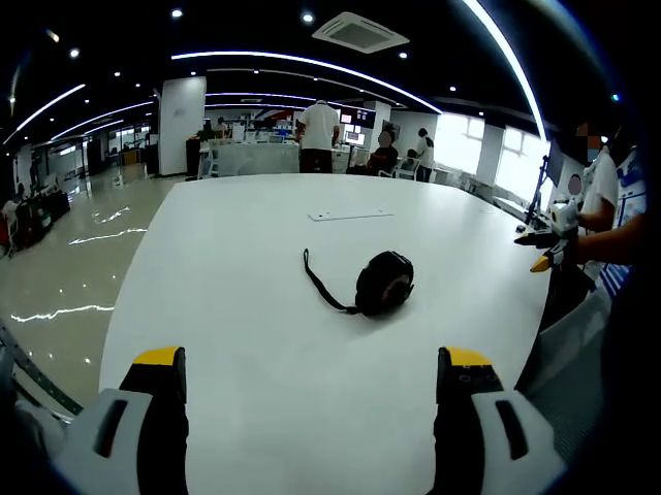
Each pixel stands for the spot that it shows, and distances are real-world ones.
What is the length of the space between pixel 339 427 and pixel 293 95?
23.205 ft

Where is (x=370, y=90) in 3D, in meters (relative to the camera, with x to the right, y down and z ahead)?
(1.349, -4.486, 4.665)

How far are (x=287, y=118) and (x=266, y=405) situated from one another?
22.147 ft

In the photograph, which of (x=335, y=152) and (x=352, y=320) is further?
(x=335, y=152)

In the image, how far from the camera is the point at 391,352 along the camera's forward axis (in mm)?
247

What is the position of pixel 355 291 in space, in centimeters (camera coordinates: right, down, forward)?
(5.6, 6.3, 34.8)

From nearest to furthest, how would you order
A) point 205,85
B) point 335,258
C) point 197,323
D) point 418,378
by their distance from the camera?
point 418,378, point 197,323, point 335,258, point 205,85

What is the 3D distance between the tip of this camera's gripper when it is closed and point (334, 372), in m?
0.13

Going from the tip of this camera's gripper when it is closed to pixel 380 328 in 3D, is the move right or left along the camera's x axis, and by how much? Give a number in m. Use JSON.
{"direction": "right", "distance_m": 0.079}

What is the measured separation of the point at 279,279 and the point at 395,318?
193 millimetres

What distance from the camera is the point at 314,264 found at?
40.3 centimetres

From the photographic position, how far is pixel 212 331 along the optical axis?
240 millimetres

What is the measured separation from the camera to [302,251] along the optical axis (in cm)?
43.8

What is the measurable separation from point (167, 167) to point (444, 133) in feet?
24.70

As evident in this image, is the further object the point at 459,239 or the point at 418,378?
the point at 459,239

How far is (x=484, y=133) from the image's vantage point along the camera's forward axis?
12.587 feet

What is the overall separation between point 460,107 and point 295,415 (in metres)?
6.85

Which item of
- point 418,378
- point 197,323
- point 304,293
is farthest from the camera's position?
point 304,293

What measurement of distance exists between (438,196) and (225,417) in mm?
1461

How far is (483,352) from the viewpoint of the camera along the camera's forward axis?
0.783 feet

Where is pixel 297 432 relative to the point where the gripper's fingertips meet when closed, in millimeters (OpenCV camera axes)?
(-25, 111, 36)

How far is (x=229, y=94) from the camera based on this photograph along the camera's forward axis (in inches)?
178.90

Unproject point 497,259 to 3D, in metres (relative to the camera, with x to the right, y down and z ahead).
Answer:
(0.571, 0.022, 0.536)

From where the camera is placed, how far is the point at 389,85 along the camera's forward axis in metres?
3.76

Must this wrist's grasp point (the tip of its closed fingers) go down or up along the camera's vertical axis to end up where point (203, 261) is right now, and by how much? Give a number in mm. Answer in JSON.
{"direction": "up", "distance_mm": 42}

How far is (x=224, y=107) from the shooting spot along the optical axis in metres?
4.80

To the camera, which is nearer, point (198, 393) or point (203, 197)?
point (198, 393)
